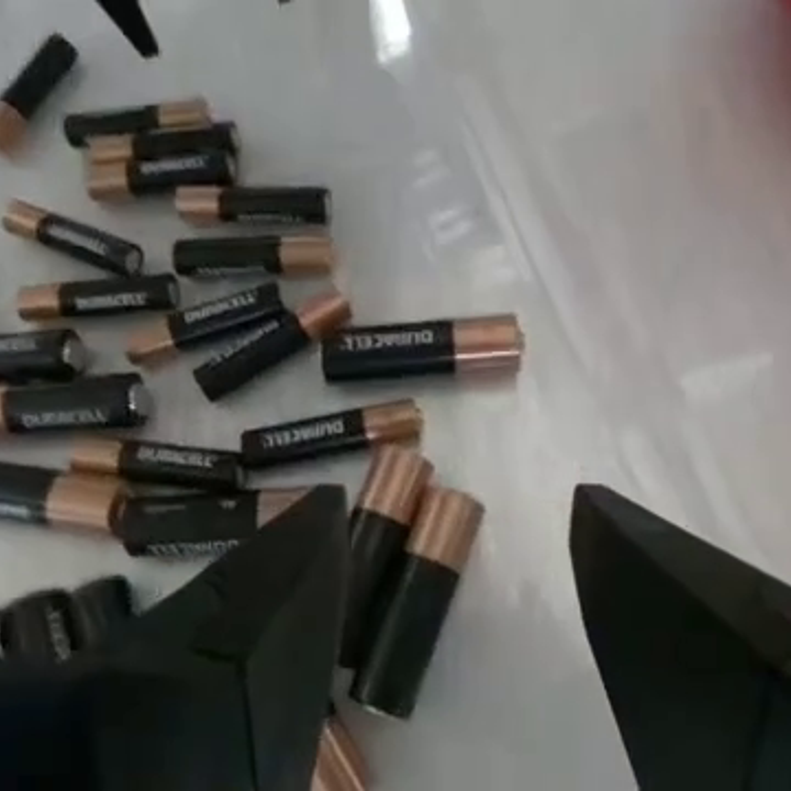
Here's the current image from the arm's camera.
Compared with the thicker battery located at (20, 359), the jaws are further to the right in the image.
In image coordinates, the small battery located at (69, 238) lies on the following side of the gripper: left.
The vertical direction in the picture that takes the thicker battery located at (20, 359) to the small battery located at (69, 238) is up.
